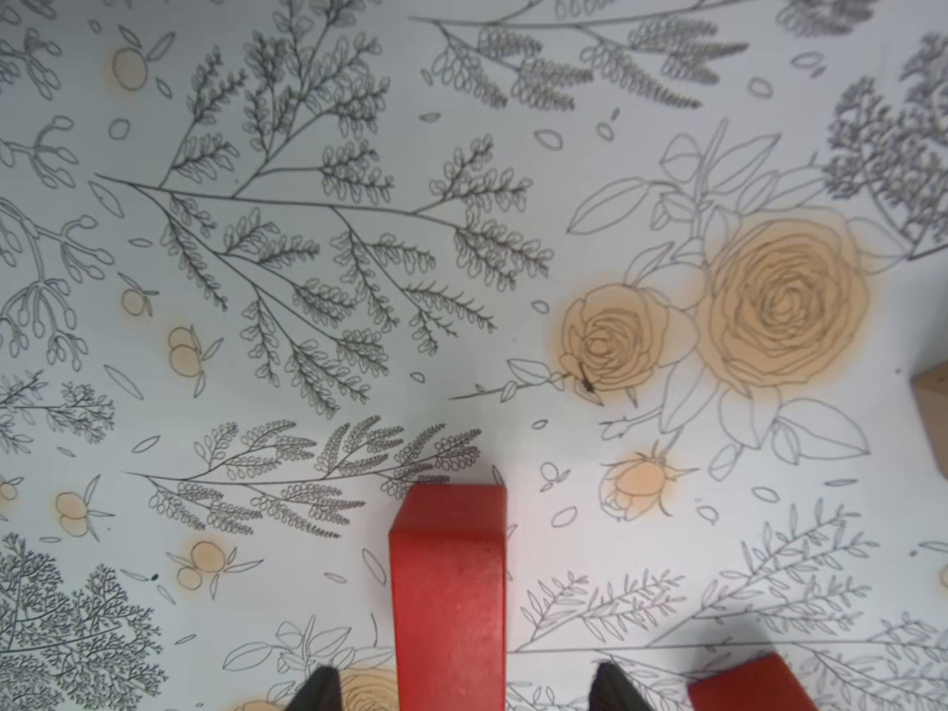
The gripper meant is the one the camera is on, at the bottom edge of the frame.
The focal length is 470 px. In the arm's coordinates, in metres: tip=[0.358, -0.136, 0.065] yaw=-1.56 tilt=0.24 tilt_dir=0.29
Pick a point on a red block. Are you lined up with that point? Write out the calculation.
Red block: pixel (448, 620)
Where the gripper would land: (465, 613)
Error right in the image ≈ -0.004 m
Error up in the image ≈ -0.002 m
Image right, in the arm's axes = (cos(yaw), sin(yaw)) = (cos(-1.56), sin(-1.56)) = (0.011, -1.000)
Image up, in the arm's axes = (-sin(yaw), cos(yaw)) = (1.000, 0.011)
Move = error right × image right + error up × image up = -0.004 × (0.011, -1.000) + (-0.002) × (1.000, 0.011) = (-0.002, 0.004) m
New position = tip + move = (0.358, -0.136) + (-0.002, 0.004) = (0.356, -0.132) m
Distance to move = √((-0.002)² + 0.004²) = 0.004 m
Lined up (within 0.02 m)? 0.004 < 0.02, so yes
